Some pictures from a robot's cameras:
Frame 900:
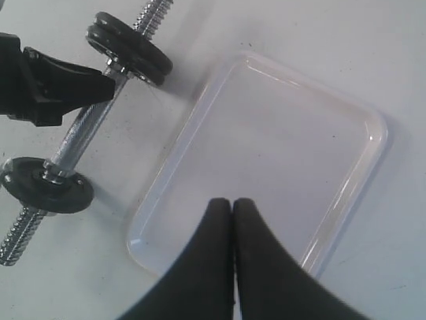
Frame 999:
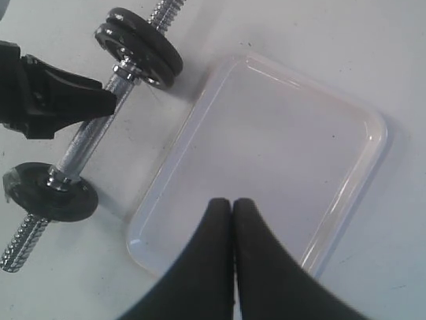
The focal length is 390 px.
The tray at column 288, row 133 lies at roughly 43.0 cm from the camera.
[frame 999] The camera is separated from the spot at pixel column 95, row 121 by 39.5 cm.
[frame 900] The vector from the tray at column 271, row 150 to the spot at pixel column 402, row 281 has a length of 18.2 cm.
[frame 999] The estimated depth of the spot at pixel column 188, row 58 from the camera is 47.4 cm.
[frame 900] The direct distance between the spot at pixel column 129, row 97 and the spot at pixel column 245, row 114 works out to 14.8 cm.
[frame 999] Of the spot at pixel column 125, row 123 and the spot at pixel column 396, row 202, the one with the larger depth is the spot at pixel column 125, row 123.
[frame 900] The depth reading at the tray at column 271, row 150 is 43.1 cm.
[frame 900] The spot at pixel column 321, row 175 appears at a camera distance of 41.5 cm.
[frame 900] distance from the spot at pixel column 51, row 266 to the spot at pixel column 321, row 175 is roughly 32.6 cm
